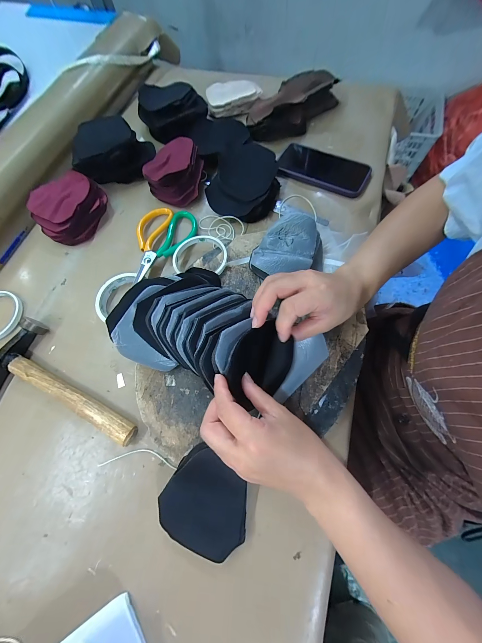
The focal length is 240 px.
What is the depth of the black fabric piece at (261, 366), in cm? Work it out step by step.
Edge pixels: (293, 338), (234, 400)
Actual span across the view ≈ 9.1 cm
Apparent span = √((293 - 234)² + (400 - 338)²) = 86 px
Depth = focal length · actual span / apparent span = 240 · 9.1 / 86 = 25.4 cm
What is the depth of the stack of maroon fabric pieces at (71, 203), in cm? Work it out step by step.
Edge pixels: (38, 225), (104, 190)
Actual span across the view ≈ 13.1 cm
Apparent span = √((104 - 38)² + (225 - 190)²) = 75 px
Depth = focal length · actual span / apparent span = 240 · 13.1 / 75 = 41.9 cm
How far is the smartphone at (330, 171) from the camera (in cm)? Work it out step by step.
Edge pixels: (279, 157), (368, 185)
Actual span across the view ≈ 17.9 cm
Apparent span = √((368 - 279)² + (185 - 157)²) = 93 px
Depth = focal length · actual span / apparent span = 240 · 17.9 / 93 = 46.2 cm
